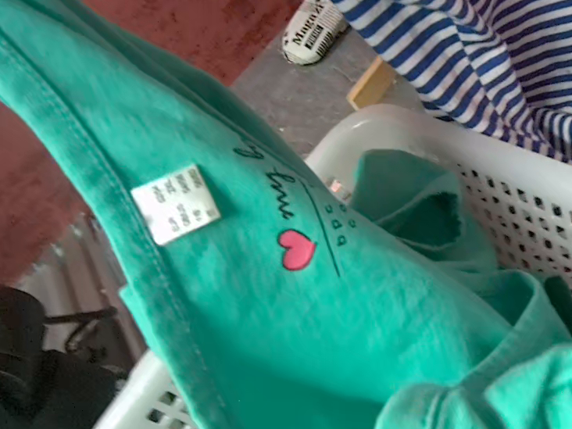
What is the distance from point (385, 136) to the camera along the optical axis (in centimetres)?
31.4

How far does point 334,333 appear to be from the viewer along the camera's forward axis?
16.3 cm

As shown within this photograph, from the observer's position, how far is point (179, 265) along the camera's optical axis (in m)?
0.16

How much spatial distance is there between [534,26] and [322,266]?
0.23 m

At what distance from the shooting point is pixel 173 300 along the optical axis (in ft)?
0.53

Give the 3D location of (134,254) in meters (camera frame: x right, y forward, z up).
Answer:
(-0.037, 0.163, -0.010)

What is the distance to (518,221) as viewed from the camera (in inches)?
9.97

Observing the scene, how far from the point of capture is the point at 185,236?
0.540 feet

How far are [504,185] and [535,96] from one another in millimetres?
98

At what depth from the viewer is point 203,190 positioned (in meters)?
0.17

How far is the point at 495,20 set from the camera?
30.6 cm

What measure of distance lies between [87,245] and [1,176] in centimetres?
11.1

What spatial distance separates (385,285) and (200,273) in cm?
5.3

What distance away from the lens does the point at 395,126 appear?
0.30 m

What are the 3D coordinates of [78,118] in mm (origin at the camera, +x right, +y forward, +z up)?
(-51, 167, 24)

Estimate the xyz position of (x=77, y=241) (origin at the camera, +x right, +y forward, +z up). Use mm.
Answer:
(-226, 733, -30)
